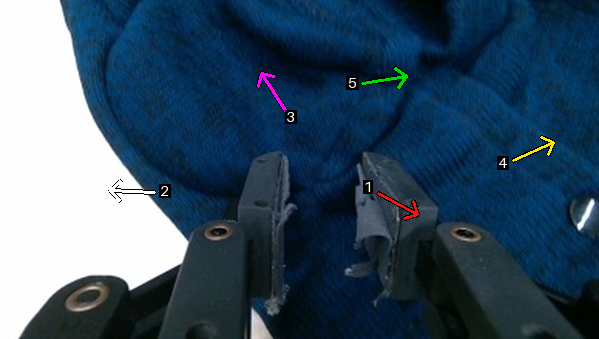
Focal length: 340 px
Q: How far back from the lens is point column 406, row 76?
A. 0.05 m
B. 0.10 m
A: B.
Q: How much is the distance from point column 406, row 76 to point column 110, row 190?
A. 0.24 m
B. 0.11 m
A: B.
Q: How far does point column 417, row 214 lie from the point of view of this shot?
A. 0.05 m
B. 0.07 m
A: B.
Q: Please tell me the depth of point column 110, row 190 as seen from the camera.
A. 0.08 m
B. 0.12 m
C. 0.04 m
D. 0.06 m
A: B.
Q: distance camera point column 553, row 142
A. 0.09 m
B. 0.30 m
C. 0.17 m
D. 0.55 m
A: A.
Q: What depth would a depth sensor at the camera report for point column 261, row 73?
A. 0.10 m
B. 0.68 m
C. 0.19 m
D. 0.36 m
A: A.
